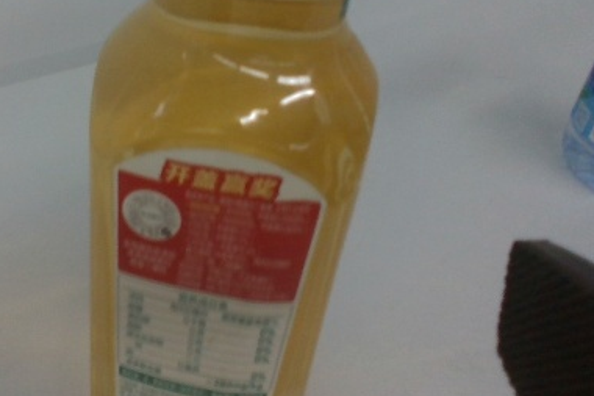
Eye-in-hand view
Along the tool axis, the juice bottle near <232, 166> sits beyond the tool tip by 0.022m.
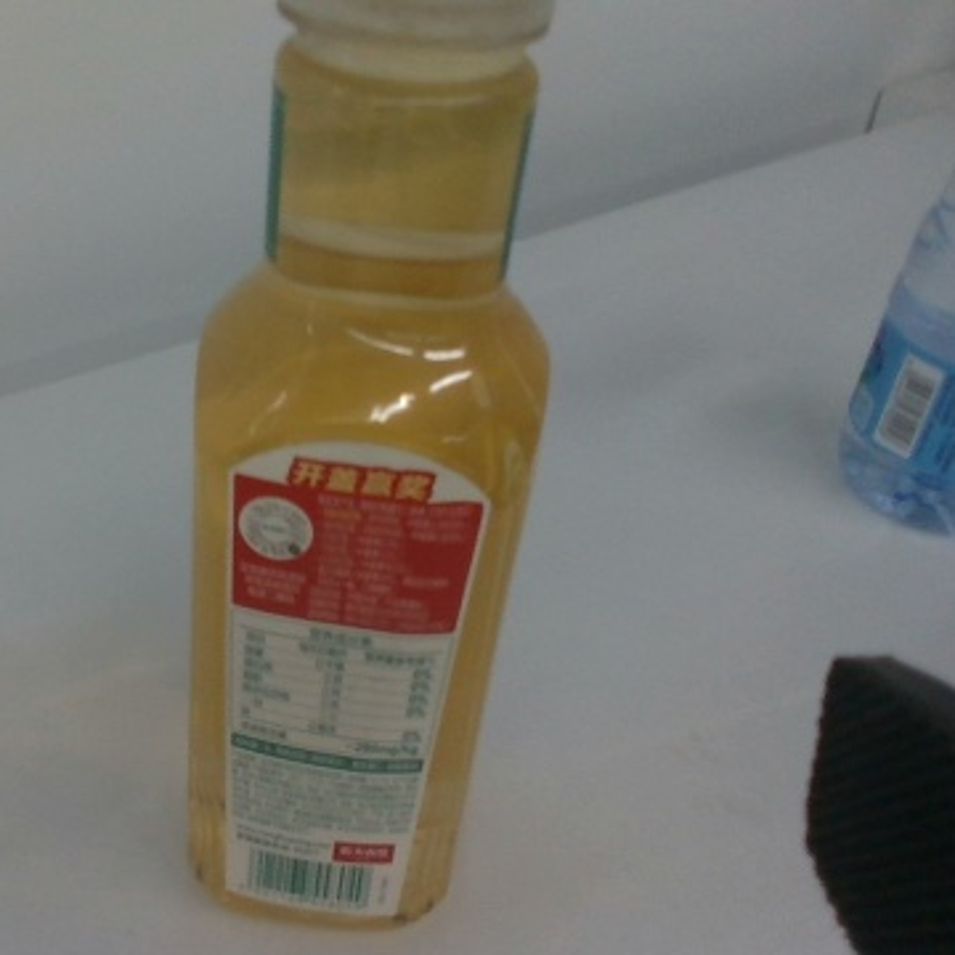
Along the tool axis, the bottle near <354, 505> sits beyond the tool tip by 0.076m.
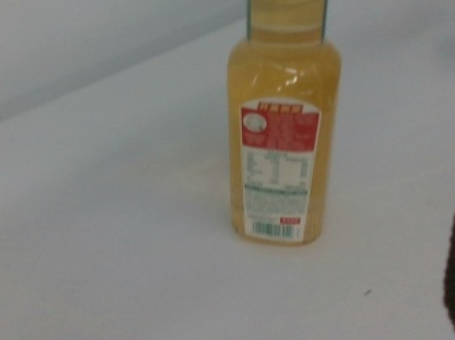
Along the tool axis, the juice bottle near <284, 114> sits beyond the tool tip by 0.201m.
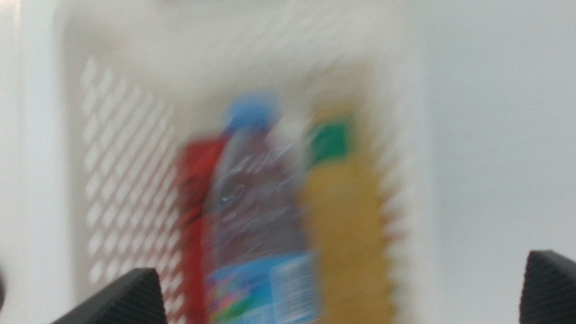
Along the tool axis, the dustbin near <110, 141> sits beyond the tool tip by 0.161m.
